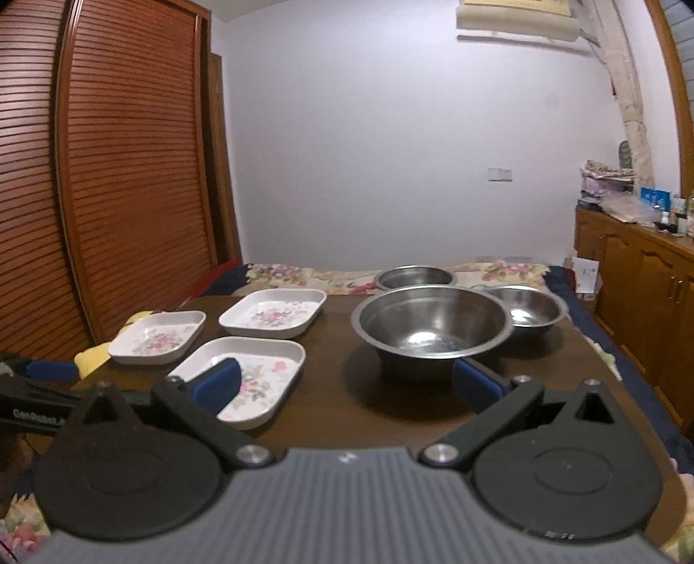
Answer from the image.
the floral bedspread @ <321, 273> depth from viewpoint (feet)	5
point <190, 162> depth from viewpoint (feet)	4
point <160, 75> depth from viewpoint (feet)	3
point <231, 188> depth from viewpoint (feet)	8
